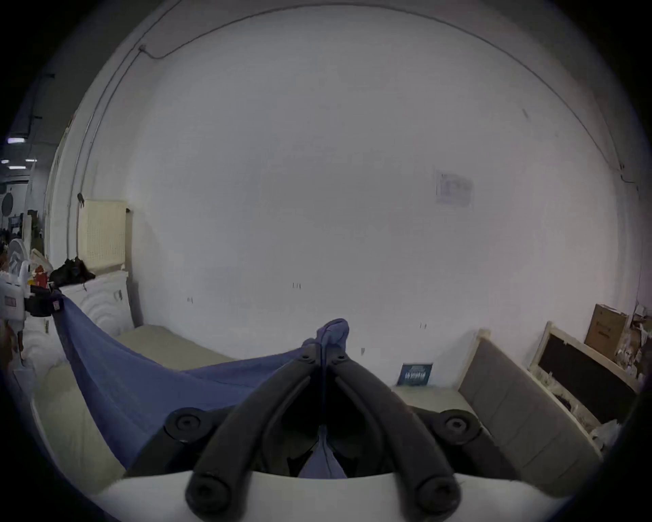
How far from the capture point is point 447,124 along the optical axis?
67.2 centimetres

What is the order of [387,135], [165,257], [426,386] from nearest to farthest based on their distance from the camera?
[387,135] < [426,386] < [165,257]

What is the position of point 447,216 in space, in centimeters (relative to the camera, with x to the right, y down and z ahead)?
(54.2, -20.2, 73.9)

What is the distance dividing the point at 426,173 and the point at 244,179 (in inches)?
32.66

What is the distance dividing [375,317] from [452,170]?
2.538 ft

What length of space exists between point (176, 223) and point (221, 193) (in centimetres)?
36.4

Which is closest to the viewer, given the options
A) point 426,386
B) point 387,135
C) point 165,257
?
point 387,135

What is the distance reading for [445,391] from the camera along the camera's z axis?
28.63 inches

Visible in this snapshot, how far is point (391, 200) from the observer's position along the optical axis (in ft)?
2.488

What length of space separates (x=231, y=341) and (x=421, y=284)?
1.002 meters

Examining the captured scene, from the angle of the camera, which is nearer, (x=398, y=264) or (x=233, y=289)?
(x=398, y=264)

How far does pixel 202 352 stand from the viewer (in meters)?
0.878

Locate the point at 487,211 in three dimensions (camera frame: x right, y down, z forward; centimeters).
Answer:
(78.9, -24.5, 71.0)

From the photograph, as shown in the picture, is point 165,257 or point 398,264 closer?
point 398,264

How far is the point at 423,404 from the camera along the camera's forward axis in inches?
25.81

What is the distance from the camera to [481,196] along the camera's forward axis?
2.312 feet

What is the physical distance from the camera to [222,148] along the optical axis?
2.600 ft

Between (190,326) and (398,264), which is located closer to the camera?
(398,264)

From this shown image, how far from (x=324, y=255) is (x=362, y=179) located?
35.8 cm

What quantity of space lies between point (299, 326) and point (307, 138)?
0.862 m

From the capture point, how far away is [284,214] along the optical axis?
2.648 feet

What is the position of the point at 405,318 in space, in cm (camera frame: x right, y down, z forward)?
(36.2, 25.9, 81.2)

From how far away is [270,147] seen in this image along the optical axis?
77.2cm
